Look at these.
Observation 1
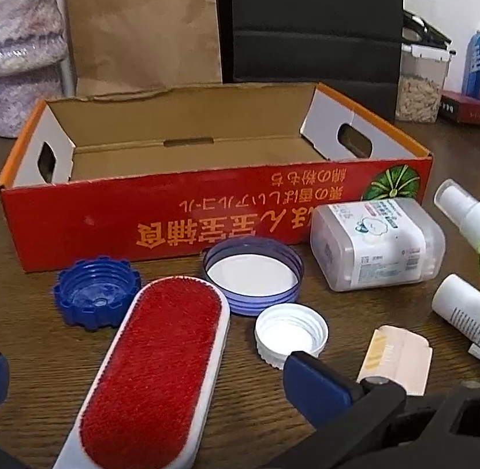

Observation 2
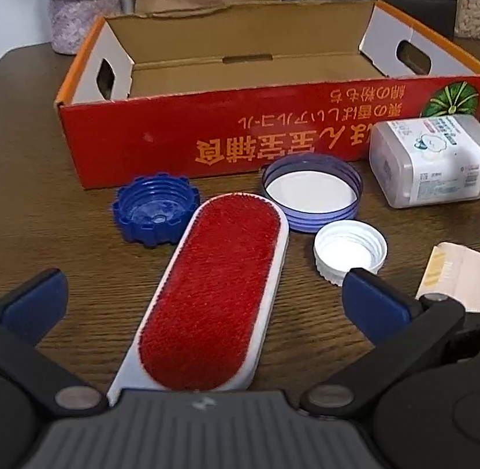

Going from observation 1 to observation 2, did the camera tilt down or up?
Down.
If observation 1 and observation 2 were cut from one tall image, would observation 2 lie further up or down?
Down.
